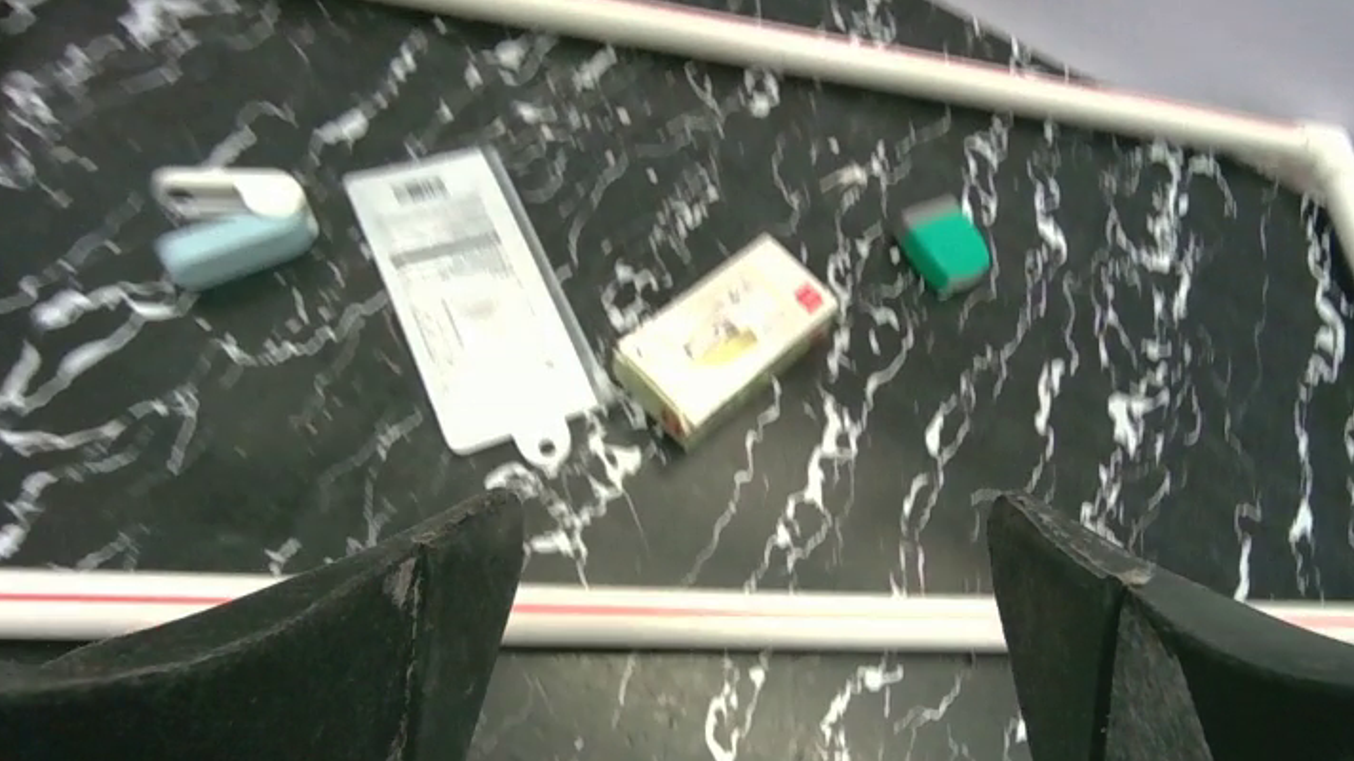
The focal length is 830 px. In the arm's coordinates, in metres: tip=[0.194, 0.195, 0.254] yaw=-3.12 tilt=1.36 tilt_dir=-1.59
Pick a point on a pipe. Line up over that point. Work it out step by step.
Pipe: at (46, 604)
Spot straight below the gripper: (655, 709)
Offset right in the picture ≈ -0.230 m
Offset up in the picture ≈ 0.028 m
Picture right, in the arm's axes = (cos(yaw), sin(yaw)) = (cos(-3.12), sin(-3.12)) = (-1.000, -0.022)
Picture up, in the arm's axes = (-sin(yaw), cos(yaw)) = (0.022, -1.000)
Move = offset right × picture right + offset up × picture up = -0.230 × (-1.000, -0.022) + 0.028 × (0.022, -1.000) = (0.231, -0.023) m
Target = tip + move = (0.194, 0.195) + (0.231, -0.023) = (0.425, 0.172) m
Length of the move = √(0.231² + (-0.023)²) = 0.232 m
Lined up to begin with (within 0.02 m)? 0.232 ≥ 0.02, so no
